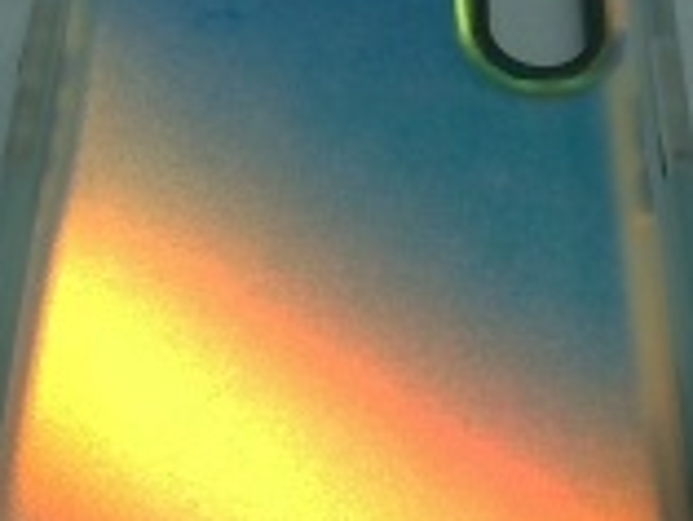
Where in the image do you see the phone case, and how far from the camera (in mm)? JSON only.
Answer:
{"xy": [328, 434], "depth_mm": 99}

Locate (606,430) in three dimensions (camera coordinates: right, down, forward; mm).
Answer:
(27, 18, 102)

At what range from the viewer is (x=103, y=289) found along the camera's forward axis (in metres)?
0.105

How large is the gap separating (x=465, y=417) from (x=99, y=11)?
2.73 inches

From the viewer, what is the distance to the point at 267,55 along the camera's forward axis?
0.123 meters

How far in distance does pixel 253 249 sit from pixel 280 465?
26 millimetres

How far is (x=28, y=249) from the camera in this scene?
0.106 meters

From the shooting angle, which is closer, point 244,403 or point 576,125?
point 244,403

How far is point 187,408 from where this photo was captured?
0.099 meters

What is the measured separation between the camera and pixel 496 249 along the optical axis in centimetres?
11.1

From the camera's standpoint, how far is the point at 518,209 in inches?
4.50

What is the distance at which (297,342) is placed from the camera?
0.340ft

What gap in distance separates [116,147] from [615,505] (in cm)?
6.8

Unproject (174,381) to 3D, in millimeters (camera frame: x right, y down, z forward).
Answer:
(-18, 13, 100)

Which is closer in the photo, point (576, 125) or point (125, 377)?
point (125, 377)

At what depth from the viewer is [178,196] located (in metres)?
0.112
